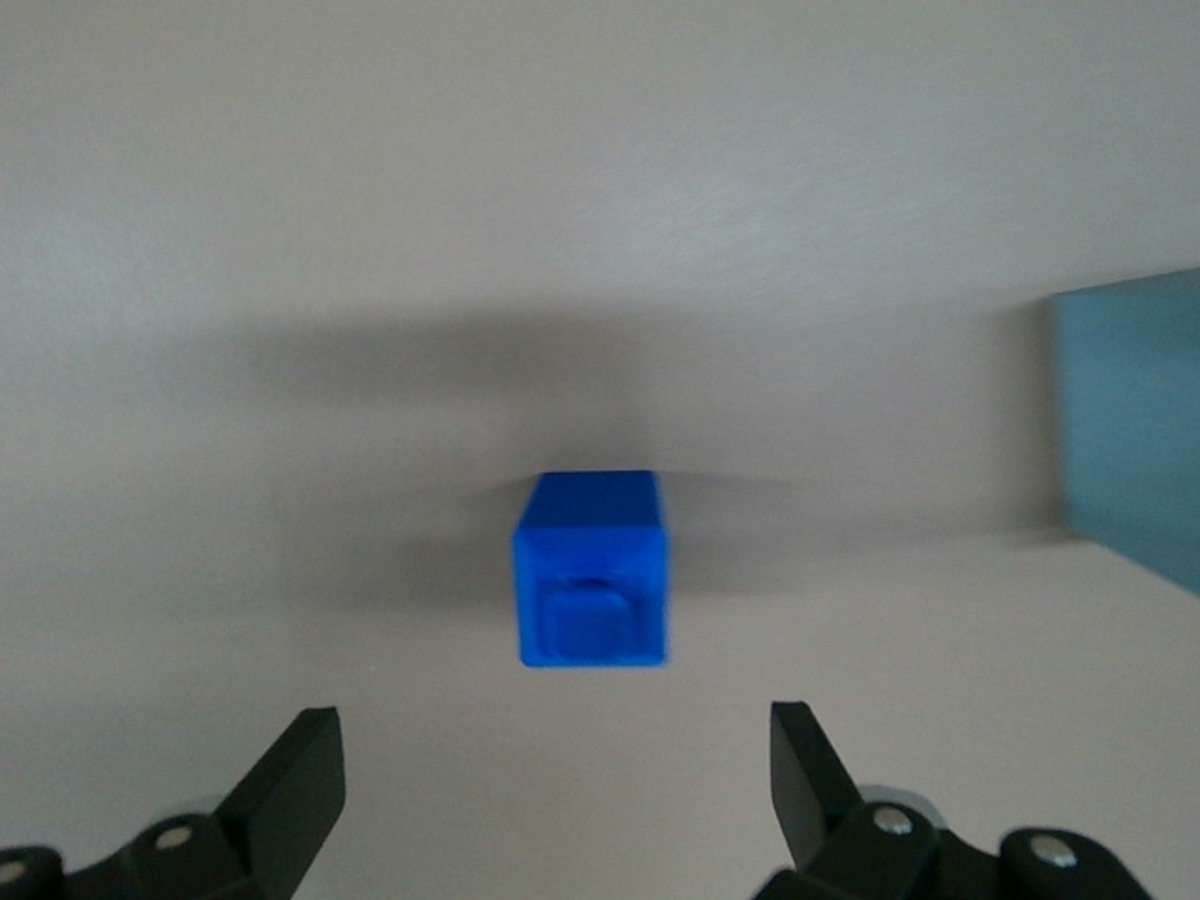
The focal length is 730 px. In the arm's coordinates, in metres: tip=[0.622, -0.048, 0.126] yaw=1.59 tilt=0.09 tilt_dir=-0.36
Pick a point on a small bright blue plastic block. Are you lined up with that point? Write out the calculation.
Small bright blue plastic block: at (589, 542)
Where the gripper would land: (582, 591)
Gap right in the image ~ 0.002 m
Gap up in the image ~ 0.013 m
Image right, in the arm's axes = (cos(yaw), sin(yaw)) = (cos(1.59), sin(1.59)) = (-0.019, 1.000)
Image up, in the arm's axes = (-sin(yaw), cos(yaw)) = (-1.000, -0.019)
Move = gap right * image right + gap up * image up = 0.002 * (-0.019, 1.000) + 0.013 * (-1.000, -0.019) = (-0.013, 0.002) m
Target = tip + move = (0.622, -0.048) + (-0.013, 0.002) = (0.609, -0.046) m
Length of the move = sqrt((-0.013)**2 + 0.002**2) = 0.013 m
Lined up (within 0.02 m)? 0.013 < 0.02, so yes
